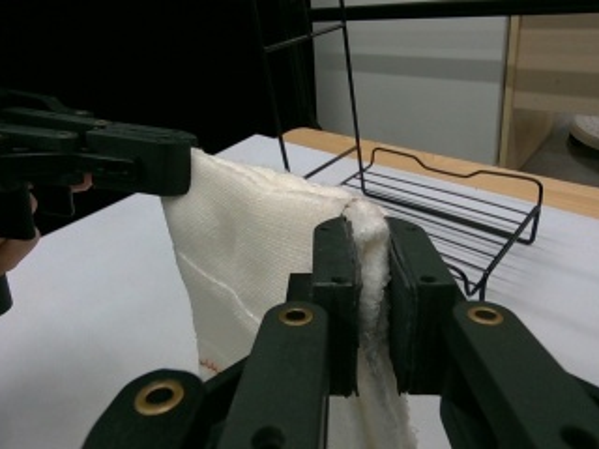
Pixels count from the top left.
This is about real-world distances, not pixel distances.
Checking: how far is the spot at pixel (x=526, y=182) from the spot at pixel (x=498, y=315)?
I'd say 0.485 m.

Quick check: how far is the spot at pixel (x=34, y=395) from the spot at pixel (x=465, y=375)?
Straight line: 0.366 m.

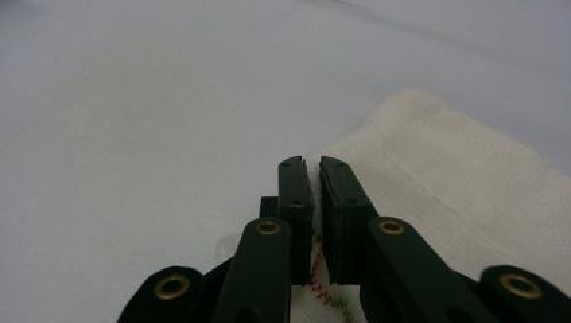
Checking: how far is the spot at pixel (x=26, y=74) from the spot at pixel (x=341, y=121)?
I'd say 0.251 m.

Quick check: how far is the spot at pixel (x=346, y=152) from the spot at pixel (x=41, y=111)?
Straight line: 0.220 m.

